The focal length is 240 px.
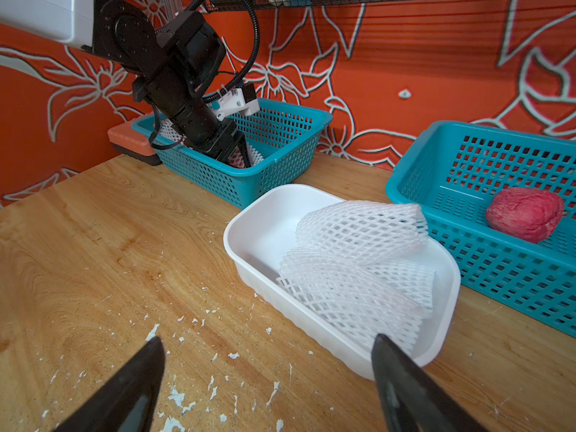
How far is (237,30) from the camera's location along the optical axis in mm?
594

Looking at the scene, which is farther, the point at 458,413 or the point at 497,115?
the point at 497,115

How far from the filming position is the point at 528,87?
384 millimetres

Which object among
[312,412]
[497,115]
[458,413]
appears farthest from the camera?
[497,115]

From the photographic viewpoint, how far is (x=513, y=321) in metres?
0.295

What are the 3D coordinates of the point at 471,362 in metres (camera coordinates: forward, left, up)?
(0.263, -0.183, -0.137)

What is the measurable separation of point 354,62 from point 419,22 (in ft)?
0.385

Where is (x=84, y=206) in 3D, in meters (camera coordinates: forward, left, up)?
(0.452, 0.409, 0.018)

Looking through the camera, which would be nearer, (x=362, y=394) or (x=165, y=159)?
(x=362, y=394)

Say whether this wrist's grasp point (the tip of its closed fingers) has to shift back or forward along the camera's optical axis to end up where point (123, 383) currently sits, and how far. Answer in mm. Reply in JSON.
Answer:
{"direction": "back", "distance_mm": 28}

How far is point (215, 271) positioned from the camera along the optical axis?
34.0 cm

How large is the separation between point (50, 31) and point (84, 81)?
0.425 metres

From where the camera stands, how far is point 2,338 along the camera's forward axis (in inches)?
10.47

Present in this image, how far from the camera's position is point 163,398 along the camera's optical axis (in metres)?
0.230

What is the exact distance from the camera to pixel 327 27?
48.5 centimetres

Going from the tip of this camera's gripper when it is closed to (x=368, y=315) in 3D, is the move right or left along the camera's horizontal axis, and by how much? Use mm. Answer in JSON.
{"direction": "right", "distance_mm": 80}

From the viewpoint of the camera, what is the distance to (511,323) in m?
0.293

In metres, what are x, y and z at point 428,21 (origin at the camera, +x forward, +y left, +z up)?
(0.403, -0.225, 0.292)

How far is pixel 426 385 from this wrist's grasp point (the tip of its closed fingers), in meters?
0.052

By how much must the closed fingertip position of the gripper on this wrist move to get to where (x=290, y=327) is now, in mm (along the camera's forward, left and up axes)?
(189, -8, -71)

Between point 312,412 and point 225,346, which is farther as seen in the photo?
point 225,346

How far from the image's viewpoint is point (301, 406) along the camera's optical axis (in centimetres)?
23.0

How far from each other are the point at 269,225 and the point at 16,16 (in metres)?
0.343

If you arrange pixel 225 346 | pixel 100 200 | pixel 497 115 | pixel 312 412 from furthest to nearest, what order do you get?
1. pixel 100 200
2. pixel 497 115
3. pixel 225 346
4. pixel 312 412

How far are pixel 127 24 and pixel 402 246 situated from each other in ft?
1.257

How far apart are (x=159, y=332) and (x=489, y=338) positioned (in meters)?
0.366

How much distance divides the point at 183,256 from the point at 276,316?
0.560 feet
